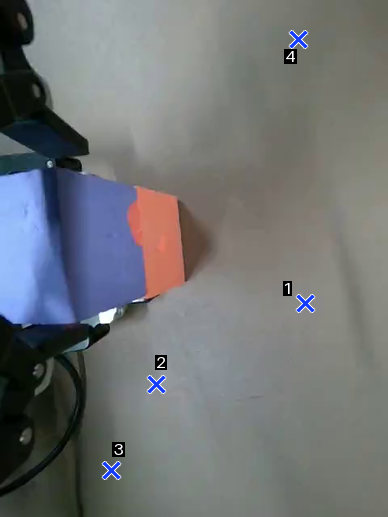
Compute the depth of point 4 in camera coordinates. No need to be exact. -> 19 centimeters
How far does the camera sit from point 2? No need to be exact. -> 24 centimeters
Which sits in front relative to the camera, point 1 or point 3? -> point 1
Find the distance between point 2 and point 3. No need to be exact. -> 9 centimeters
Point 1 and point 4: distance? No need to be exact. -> 17 centimeters
